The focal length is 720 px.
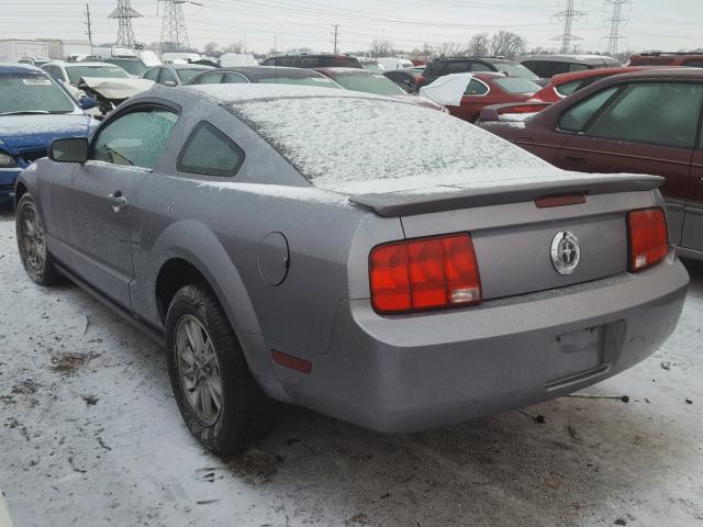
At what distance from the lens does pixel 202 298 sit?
9.20 feet

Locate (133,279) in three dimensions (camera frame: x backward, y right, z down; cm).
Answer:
(-344, -104, 8)

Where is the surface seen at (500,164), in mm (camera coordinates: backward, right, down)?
(-3045, 627, -419)

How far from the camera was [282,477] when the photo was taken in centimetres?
274

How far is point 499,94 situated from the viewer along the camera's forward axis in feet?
44.4

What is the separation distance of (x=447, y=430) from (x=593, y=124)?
3.29 m

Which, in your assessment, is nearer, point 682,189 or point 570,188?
point 570,188

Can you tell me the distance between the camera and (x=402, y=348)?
2139mm

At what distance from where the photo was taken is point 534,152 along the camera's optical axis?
588 cm

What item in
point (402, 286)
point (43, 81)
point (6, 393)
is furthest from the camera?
point (43, 81)

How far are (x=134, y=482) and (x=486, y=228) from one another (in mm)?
1586

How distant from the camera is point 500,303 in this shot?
2316mm

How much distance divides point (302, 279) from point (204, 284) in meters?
0.70

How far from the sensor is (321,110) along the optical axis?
126 inches

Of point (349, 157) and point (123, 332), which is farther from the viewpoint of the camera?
point (123, 332)

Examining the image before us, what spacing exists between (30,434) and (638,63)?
1094 centimetres

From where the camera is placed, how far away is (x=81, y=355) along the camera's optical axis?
386cm

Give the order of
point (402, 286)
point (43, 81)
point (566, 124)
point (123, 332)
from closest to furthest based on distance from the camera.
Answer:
point (402, 286), point (123, 332), point (566, 124), point (43, 81)

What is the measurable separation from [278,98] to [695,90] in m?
3.19

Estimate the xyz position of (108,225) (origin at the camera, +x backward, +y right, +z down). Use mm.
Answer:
(-3652, -1229, -191)

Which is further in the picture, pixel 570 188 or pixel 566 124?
pixel 566 124

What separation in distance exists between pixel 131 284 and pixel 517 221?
6.43 ft

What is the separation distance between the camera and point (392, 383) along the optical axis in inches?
85.1
